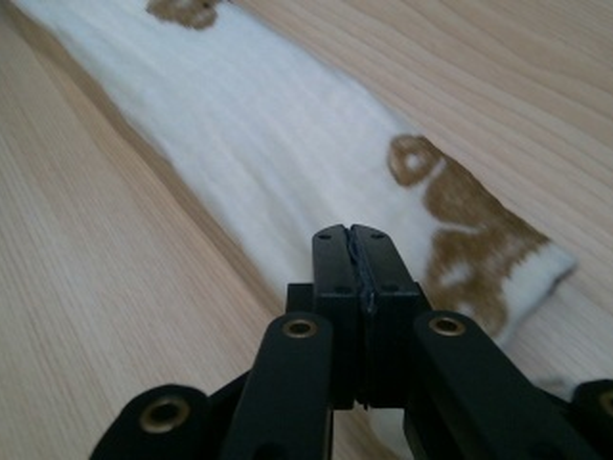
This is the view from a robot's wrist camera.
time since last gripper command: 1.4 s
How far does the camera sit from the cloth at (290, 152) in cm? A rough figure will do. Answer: 15 centimeters
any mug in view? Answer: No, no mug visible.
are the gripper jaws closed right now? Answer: Yes, the two jaws are pressed together.
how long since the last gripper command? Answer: It's been 1.4 s since the last gripper command.
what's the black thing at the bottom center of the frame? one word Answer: Gripper
